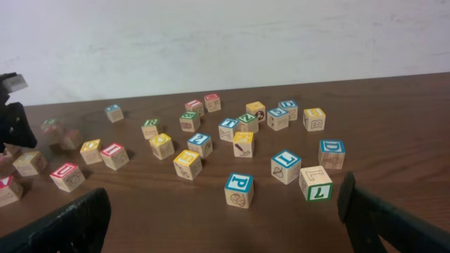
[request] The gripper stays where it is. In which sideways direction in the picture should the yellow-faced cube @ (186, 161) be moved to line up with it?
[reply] right
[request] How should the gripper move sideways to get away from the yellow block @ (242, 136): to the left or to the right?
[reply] left
